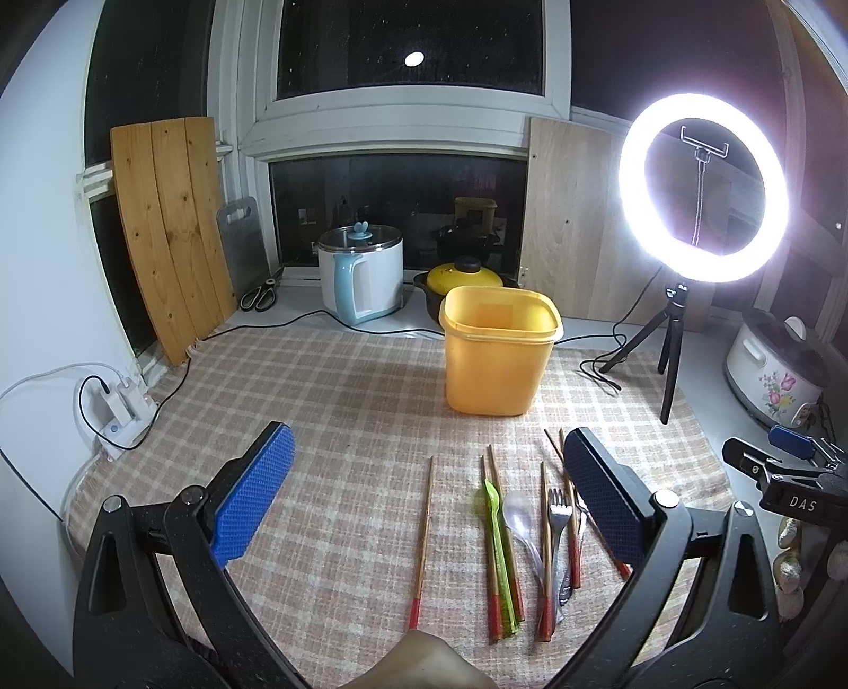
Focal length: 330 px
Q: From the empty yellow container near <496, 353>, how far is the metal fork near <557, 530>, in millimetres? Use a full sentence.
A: The real-world distance between the empty yellow container near <496, 353> and the metal fork near <557, 530> is approximately 206 mm.
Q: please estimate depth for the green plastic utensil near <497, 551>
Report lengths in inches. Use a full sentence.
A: The z-distance from the camera to the green plastic utensil near <497, 551> is 10.3 in.
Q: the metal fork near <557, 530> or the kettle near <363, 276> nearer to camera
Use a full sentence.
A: Between the metal fork near <557, 530> and the kettle near <363, 276>, the one closer to the camera is the metal fork.
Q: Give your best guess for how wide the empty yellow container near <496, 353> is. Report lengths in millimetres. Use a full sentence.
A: The estimated width of the empty yellow container near <496, 353> is 125 mm.
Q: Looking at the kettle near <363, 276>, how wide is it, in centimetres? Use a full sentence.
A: The breadth of the kettle near <363, 276> is about 16.1 cm.
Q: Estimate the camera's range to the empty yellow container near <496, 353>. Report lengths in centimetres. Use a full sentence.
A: The empty yellow container near <496, 353> sits 35.6 cm from the camera.
